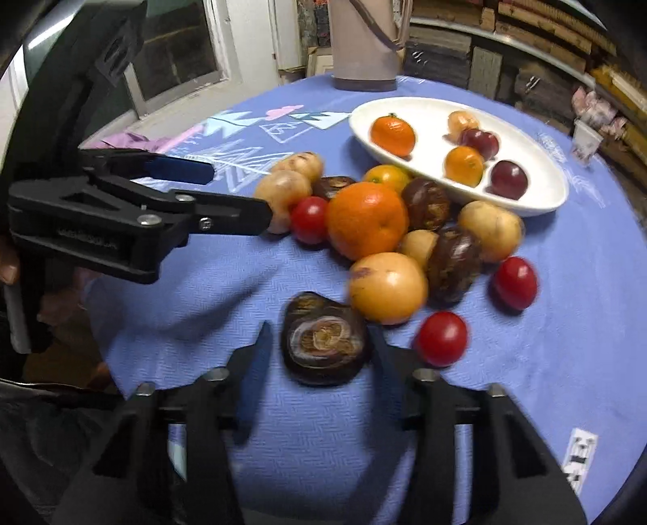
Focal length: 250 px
camera range to the dark brown fruit at (323, 339) ... 10.2 centimetres
estimated depth of the spot at pixel (364, 445) ... 8.7 centimetres
the spot at pixel (381, 293) camera distance ... 11.0 centimetres
depth reading for the spot at pixel (450, 269) ... 10.7 centimetres
the spot at pixel (361, 211) or the spot at pixel (442, 343) farther away ... The spot at pixel (361, 211)
